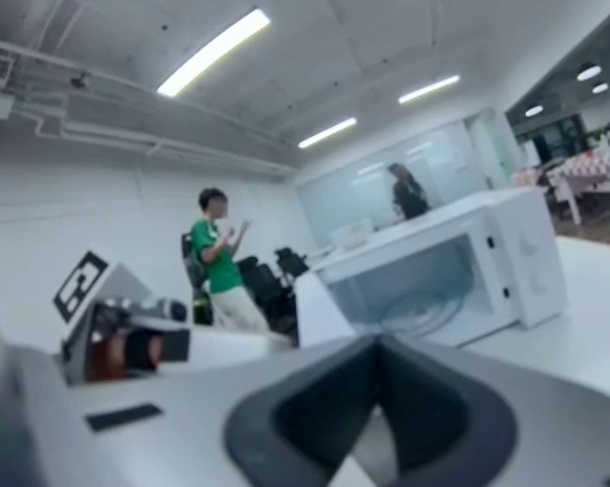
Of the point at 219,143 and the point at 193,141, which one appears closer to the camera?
the point at 193,141

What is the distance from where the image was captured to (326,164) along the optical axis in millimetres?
5577

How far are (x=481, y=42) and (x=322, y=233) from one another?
214.55 inches

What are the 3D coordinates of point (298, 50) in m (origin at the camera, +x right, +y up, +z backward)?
(-0.269, 2.920, -3.168)

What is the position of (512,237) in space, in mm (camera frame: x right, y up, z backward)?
(322, 3, -294)

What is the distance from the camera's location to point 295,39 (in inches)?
114.16

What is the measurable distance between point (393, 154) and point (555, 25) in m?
3.944

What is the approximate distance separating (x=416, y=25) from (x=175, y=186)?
4.617 meters

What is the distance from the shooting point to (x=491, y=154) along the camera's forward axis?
416.2 centimetres

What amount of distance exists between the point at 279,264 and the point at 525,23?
5417 millimetres

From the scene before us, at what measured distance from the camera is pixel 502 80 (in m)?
3.215

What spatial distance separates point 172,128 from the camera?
328.7 cm

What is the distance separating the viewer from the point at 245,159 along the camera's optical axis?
4246 millimetres

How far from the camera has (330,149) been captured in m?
5.483

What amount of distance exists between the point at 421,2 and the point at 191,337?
4.522 meters

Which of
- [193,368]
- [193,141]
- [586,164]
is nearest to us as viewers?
[193,368]

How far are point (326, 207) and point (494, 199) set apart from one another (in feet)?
17.929

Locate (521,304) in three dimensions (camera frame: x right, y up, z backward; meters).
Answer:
(0.359, -0.119, -0.306)

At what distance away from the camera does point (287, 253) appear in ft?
12.889

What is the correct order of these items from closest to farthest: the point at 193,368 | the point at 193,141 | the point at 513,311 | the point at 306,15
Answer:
the point at 193,368 → the point at 513,311 → the point at 306,15 → the point at 193,141

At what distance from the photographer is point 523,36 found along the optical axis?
77.66 inches

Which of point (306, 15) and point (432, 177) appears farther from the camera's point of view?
point (432, 177)

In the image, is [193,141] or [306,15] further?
[193,141]
